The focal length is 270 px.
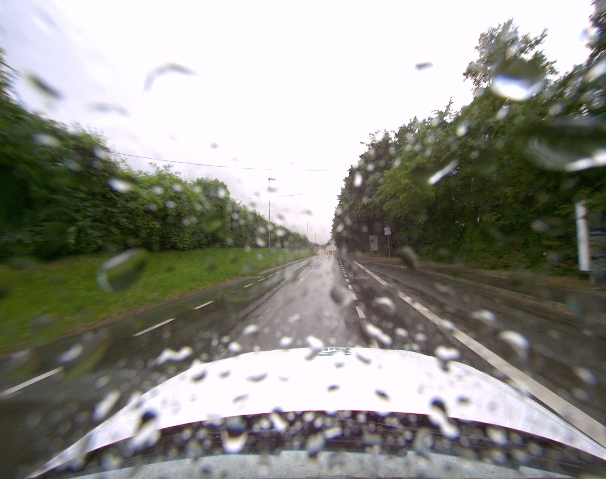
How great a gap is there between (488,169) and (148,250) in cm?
1444

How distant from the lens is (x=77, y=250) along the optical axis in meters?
8.81

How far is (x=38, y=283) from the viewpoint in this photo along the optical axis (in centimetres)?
668

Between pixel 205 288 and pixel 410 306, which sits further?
pixel 205 288

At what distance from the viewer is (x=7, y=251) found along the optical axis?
7.26 m

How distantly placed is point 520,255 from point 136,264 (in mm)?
14522

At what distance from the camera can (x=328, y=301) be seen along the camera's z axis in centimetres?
741

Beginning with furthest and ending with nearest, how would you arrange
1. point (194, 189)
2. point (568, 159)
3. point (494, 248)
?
point (194, 189) > point (494, 248) > point (568, 159)

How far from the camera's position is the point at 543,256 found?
968 cm

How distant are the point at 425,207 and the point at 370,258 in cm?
1300

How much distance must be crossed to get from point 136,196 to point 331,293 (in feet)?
26.2

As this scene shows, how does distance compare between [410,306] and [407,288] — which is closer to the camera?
[410,306]

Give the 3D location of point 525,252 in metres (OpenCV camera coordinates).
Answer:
(8.91, 0.52, 10.26)

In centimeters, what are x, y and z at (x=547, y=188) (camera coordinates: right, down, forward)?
(858, -177, 897)

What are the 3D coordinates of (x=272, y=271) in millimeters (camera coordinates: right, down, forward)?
(-2289, 2458, 21560)

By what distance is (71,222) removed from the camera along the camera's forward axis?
27.8 feet

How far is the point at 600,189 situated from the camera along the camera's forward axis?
24.5ft

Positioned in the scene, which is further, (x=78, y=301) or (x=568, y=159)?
(x=568, y=159)

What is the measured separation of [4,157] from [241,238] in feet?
56.4

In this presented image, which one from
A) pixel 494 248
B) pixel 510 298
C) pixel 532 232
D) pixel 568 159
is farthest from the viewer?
pixel 494 248

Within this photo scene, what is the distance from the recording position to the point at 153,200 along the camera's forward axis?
37.2 feet

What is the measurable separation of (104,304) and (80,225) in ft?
9.85

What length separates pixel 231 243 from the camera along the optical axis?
20.7 m
